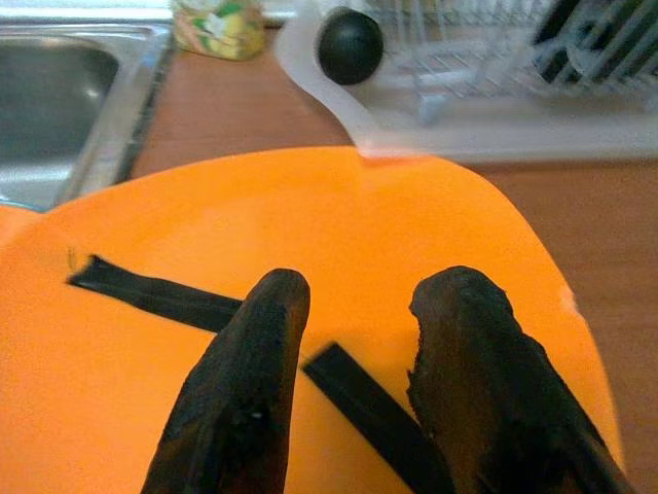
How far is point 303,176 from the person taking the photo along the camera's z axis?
0.22 m

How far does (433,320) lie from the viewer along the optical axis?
0.321ft

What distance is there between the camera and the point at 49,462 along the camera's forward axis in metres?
0.12

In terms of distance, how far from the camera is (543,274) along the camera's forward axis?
0.18 m

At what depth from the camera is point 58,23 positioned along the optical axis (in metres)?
0.41

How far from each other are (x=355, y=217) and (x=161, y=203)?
97 mm

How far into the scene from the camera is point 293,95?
1.060 feet

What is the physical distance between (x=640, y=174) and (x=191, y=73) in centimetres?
34.0

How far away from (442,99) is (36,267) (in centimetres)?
25.1

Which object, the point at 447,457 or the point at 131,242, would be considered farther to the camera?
the point at 131,242

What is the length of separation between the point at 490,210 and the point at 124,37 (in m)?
0.37

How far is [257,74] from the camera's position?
0.35 m

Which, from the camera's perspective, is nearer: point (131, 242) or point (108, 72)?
point (131, 242)

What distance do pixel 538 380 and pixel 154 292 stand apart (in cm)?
15.2

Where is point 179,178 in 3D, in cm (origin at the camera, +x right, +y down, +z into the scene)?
(-7.7, -3.3, 21.5)

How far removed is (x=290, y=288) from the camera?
0.09 metres

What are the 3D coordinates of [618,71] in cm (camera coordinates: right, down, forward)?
(20.9, -12.2, 29.2)

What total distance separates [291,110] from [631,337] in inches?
9.65

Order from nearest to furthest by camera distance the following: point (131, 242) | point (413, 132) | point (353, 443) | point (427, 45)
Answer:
point (353, 443), point (131, 242), point (413, 132), point (427, 45)

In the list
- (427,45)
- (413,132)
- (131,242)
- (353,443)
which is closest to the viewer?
(353,443)

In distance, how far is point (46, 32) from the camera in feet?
1.27

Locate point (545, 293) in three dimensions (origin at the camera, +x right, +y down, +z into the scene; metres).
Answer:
(0.093, 0.022, 0.173)

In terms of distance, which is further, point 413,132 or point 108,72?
point 108,72
